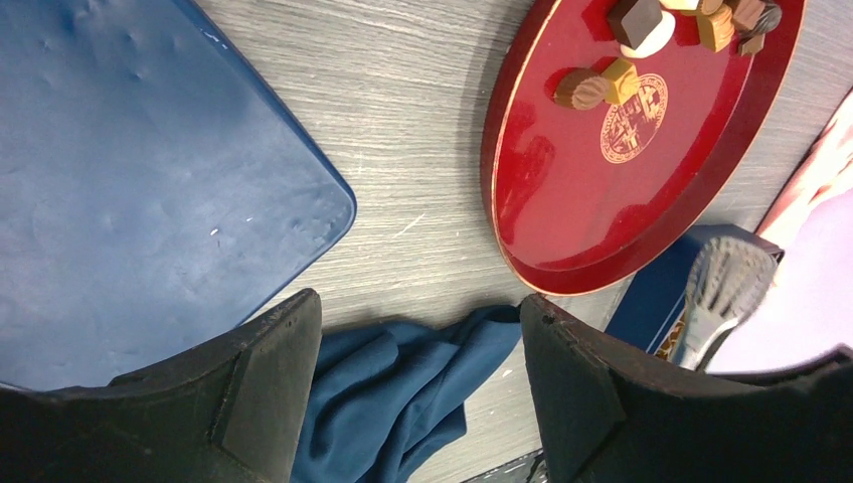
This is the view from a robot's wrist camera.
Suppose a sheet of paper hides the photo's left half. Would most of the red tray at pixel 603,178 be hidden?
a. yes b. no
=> b
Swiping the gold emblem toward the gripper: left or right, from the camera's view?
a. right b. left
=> b
